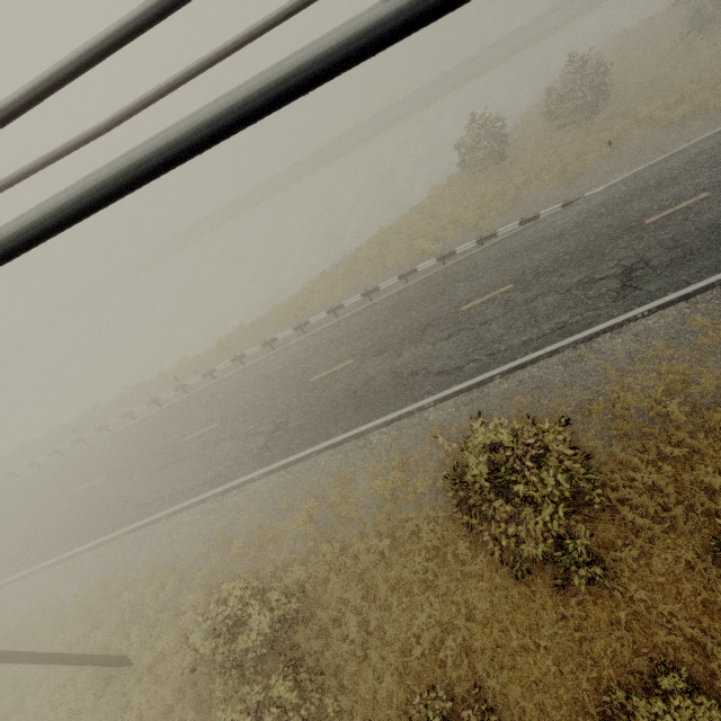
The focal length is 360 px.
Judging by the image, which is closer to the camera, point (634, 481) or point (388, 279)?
point (634, 481)

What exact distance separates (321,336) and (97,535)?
13.8 meters

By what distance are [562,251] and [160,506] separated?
2023 cm

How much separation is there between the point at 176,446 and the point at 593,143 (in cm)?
2654

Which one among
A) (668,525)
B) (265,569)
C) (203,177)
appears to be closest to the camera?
(668,525)

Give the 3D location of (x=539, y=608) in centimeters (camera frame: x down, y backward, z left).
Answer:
(559, -812, -402)

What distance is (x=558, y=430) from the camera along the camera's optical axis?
8141 millimetres

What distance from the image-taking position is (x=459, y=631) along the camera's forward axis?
8.48 m

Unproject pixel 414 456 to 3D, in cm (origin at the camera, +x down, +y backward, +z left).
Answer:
(323, -1210, -180)

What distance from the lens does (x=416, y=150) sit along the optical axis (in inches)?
1235

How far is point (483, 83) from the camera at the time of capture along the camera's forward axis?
34250 mm

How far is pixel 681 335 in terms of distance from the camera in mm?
10727

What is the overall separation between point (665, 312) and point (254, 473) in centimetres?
1556

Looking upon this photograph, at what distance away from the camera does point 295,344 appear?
63.2 ft

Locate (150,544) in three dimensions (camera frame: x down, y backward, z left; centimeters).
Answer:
(763, -1494, 871)

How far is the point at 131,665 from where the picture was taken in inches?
472

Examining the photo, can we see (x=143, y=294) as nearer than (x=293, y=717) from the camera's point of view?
No

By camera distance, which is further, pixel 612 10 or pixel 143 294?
pixel 143 294

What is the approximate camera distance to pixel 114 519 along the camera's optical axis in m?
16.7

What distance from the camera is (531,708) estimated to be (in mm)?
7461

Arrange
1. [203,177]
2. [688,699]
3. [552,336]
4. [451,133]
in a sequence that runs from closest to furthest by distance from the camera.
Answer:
[688,699]
[552,336]
[451,133]
[203,177]
